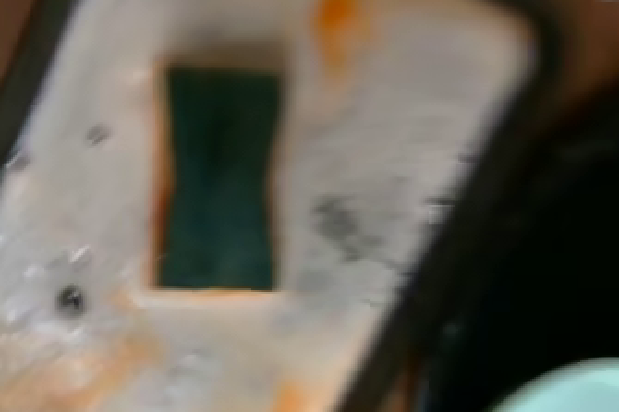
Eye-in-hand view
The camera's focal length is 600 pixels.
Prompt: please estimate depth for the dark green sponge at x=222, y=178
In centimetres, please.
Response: Along the camera's viewing axis, the dark green sponge at x=222, y=178 is 24.7 cm out.

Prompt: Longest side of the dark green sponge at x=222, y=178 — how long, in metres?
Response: Based on the photo, the length of the dark green sponge at x=222, y=178 is estimated at 0.089 m.

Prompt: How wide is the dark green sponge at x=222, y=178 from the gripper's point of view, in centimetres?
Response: A gripper closing on the dark green sponge at x=222, y=178 needs an opening of about 3.9 cm.

